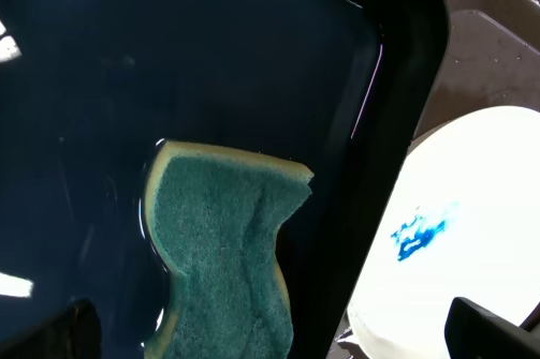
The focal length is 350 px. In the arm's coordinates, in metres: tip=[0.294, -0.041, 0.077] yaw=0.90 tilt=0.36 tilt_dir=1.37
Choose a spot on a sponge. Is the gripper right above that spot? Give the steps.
Sponge: pixel (219, 257)
Spot straight below the gripper: (226, 234)
Offset right in the image ≈ -0.003 m
Offset up in the image ≈ -0.010 m
Image right, in the arm's axes = (cos(yaw), sin(yaw)) = (cos(0.90), sin(0.90)) = (0.622, 0.783)
Image up, in the arm's axes = (-sin(yaw), cos(yaw)) = (-0.783, 0.622)
Move = offset right × image right + offset up × image up = -0.003 × (0.622, 0.783) + (-0.010) × (-0.783, 0.622) = (0.006, -0.009) m
Goal = tip + move = (0.294, -0.041) + (0.006, -0.009) = (0.300, -0.050) m
Distance to move = √(0.006² + (-0.009)²) = 0.011 m
Lined up (within 0.02 m)? 0.011 < 0.02, so yes
